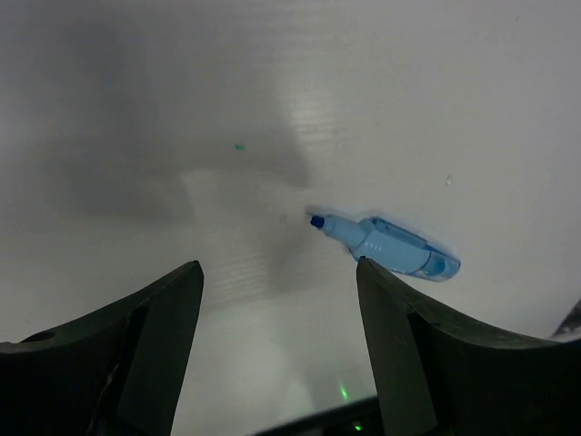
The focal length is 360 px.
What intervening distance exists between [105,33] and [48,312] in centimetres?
13.9

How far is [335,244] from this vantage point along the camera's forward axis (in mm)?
207

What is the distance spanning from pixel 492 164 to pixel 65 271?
9.08 inches

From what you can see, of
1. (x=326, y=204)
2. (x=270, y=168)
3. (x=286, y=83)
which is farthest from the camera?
(x=326, y=204)

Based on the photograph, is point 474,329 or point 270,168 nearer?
point 474,329

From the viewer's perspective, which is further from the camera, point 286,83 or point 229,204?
point 229,204

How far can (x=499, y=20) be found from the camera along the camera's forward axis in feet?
0.496

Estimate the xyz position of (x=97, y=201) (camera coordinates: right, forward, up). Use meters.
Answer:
(-0.081, 0.150, 0.007)

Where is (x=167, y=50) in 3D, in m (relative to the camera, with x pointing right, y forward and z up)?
(-0.042, 0.123, 0.058)

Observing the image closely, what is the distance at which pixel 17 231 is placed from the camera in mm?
148

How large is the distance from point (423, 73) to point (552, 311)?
1.096 feet

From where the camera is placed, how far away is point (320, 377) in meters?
0.305

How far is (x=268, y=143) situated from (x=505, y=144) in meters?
0.136

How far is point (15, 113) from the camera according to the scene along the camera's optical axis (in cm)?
12.2

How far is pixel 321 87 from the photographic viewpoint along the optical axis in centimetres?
14.7

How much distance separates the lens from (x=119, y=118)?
132mm

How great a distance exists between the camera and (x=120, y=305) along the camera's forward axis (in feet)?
0.314

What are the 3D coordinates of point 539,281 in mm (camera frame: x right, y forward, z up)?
(220, 312, -56)

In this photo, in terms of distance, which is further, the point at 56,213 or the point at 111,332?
the point at 56,213

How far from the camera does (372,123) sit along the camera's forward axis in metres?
0.165

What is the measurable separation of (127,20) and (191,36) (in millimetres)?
20

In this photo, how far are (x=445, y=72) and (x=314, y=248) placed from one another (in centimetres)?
10.9

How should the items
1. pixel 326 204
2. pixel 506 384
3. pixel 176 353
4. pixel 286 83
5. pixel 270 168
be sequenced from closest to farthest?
pixel 506 384 < pixel 176 353 < pixel 286 83 < pixel 270 168 < pixel 326 204
